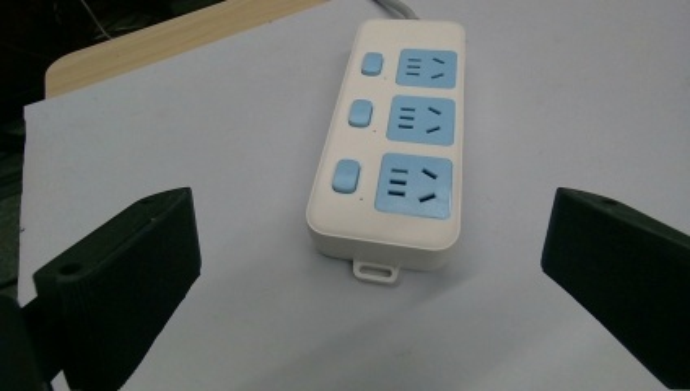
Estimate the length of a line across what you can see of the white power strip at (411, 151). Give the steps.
Real size ~ 6.9 cm
Opposite edges: (324, 149), (461, 153)
Size in the image = sqrt((461 - 324)**2 + (153 - 149)**2) = 137 px
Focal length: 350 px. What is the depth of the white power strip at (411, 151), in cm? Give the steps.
Distance from the camera = focal length * real size / size in the image = 350 * 6.9 / 137 = 17.6 cm
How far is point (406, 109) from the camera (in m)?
0.194
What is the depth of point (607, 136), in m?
0.208
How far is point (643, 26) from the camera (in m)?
0.256
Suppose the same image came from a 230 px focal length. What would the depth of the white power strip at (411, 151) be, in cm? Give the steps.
Distance from the camera = focal length * real size / size in the image = 230 * 6.9 / 137 = 11.6 cm
